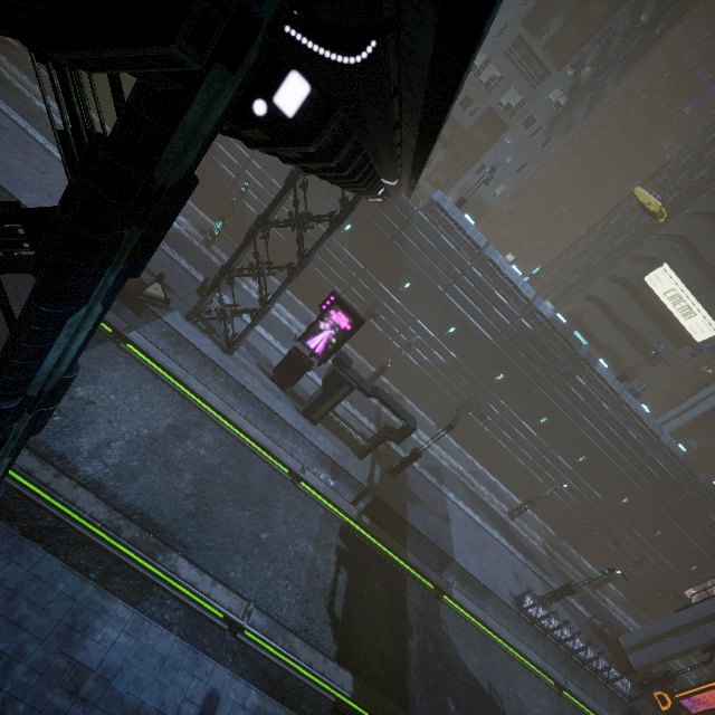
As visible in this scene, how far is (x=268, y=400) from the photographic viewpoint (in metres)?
18.4

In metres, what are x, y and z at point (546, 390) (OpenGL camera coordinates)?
(16.61, -2.89, -31.36)

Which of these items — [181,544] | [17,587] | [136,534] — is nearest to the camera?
[17,587]

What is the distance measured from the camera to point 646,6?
32.0m

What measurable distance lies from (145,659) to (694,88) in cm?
8300

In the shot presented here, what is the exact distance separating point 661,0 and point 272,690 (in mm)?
55179

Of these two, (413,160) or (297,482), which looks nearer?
(413,160)

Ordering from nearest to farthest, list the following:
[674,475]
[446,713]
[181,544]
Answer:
[181,544] < [446,713] < [674,475]

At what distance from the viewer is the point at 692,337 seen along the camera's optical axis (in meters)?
38.9

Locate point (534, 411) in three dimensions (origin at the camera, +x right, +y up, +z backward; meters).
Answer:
(16.07, -4.92, -32.44)

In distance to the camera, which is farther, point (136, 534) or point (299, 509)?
point (299, 509)

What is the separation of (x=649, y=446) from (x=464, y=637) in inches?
1037

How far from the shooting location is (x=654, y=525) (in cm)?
3541

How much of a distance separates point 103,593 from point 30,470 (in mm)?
3877

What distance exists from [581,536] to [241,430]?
38.3 metres

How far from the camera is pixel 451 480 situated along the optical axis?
1088 inches

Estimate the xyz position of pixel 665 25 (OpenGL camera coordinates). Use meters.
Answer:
(27.90, 30.13, -32.41)

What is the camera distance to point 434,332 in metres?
30.9

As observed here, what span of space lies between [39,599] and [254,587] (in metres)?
6.32

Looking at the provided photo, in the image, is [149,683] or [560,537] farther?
[560,537]

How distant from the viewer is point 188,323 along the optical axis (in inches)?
712

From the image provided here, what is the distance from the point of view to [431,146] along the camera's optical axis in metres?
6.79

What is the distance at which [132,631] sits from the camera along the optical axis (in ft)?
28.1
